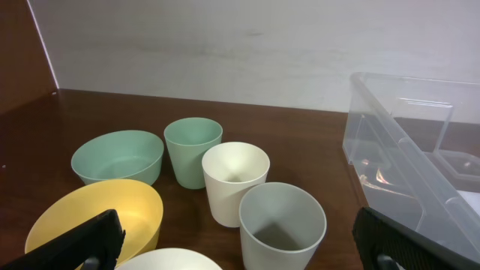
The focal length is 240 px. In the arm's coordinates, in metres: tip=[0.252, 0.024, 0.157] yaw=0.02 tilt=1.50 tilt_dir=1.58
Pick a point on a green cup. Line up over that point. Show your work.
Green cup: at (192, 134)
Going straight down, the gripper lands: below the image
Offset right in the image ≈ -0.067 m
Offset up in the image ≈ 0.257 m
Image right, in the arm's axes = (cos(yaw), sin(yaw)) = (cos(0.02), sin(0.02)) = (1.000, 0.020)
Image up, in the arm's axes = (-sin(yaw), cos(yaw)) = (-0.020, 1.000)
Move = offset right × image right + offset up × image up = -0.067 × (1.000, 0.020) + 0.257 × (-0.020, 1.000) = (-0.072, 0.256) m
New position = tip + move = (0.252, 0.024) + (-0.072, 0.256) = (0.180, 0.280) m
Distance to move = √((-0.072)² + 0.256²) = 0.266 m
Lined up already (within 0.02 m)? 0.266 ≥ 0.02, so no
